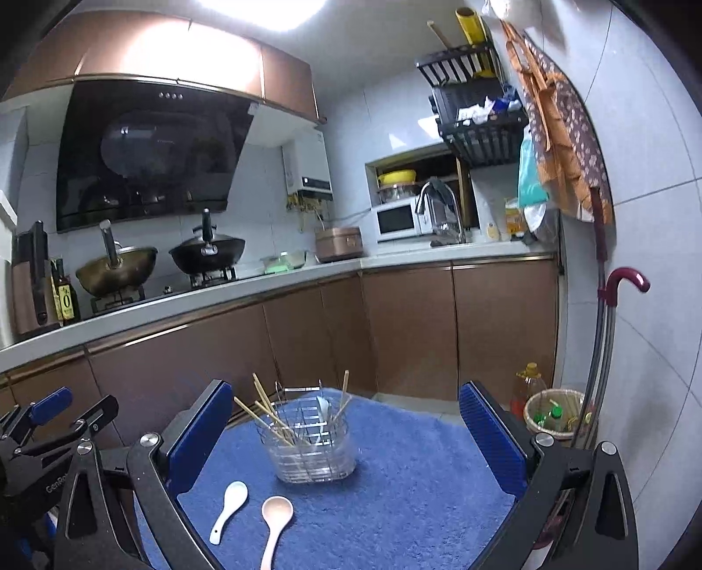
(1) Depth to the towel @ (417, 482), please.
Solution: Maybe 354 millimeters.
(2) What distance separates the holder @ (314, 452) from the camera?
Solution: Approximately 369 millimeters.
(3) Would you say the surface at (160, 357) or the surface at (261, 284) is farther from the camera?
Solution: That's the surface at (261, 284).
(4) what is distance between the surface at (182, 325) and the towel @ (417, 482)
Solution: roughly 640 millimeters
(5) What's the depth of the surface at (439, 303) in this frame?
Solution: Close to 1110 millimeters.
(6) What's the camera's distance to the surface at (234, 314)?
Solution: 743 millimeters from the camera.
